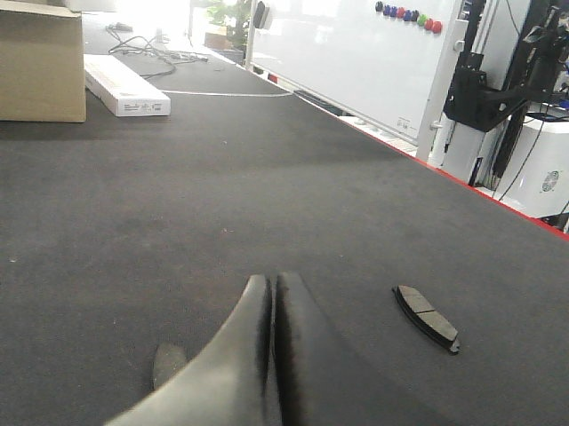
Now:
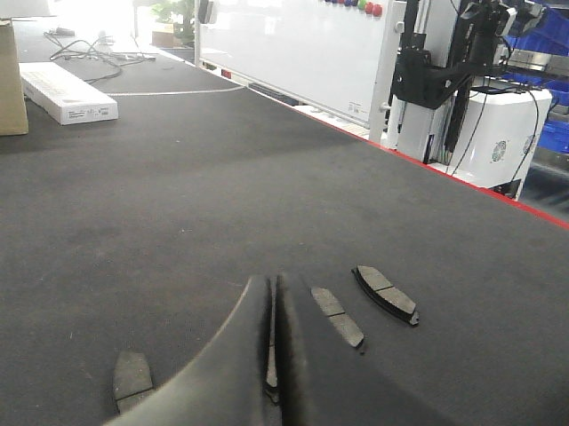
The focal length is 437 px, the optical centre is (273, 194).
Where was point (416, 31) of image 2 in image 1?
[474, 51]
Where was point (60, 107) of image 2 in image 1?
[116, 99]
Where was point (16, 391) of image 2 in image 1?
[60, 370]
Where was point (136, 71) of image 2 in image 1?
[189, 70]
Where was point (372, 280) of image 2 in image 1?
[412, 301]
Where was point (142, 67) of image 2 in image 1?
[195, 66]
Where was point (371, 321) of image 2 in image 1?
[409, 343]
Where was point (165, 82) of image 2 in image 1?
[216, 83]
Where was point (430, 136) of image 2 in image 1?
[478, 159]
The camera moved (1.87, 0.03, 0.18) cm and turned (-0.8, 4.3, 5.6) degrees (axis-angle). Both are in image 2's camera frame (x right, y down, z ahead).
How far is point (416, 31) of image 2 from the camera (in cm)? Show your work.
Same point in image 1: (474, 51)
Lens distortion: small
Corrected for the turn = (474, 51) rotated by (0.8, -4.3, -5.6) degrees = (422, 32)
Disparity in x = 422 - 416 = 6 px, too small to triangulate
Estimated depth ≈ 163.4 cm
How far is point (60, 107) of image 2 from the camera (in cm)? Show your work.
Same point in image 1: (116, 99)
Lens distortion: small
Corrected for the turn = (116, 99) rotated by (0.8, -4.3, -5.6) degrees = (68, 107)
Disparity in x = 68 - 60 = 8 px, too small to triangulate
Estimated depth ≈ 105.6 cm
